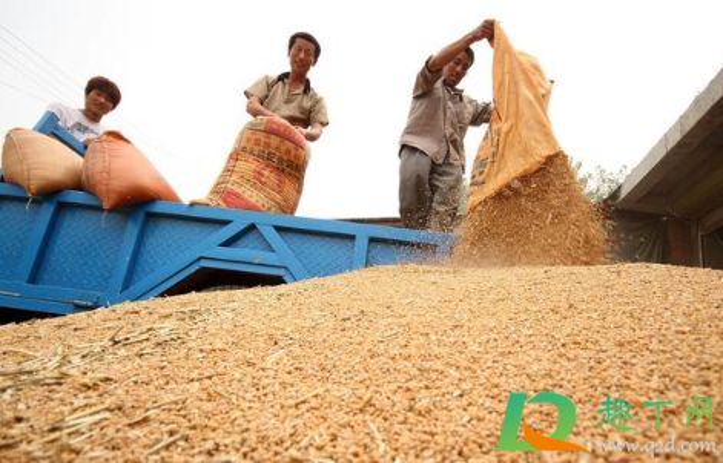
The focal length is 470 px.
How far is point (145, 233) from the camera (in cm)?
248.7
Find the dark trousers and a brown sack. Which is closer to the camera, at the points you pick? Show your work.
Dark trousers: pixel (427, 192), depth ≈ 284.6 cm
Brown sack: pixel (513, 123), depth ≈ 228.3 cm
Depths: 228.3 < 284.6
Closer to the camera: brown sack
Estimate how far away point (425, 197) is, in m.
2.846
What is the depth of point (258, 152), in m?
2.547
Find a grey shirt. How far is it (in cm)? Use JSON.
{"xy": [441, 118], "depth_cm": 300.7}
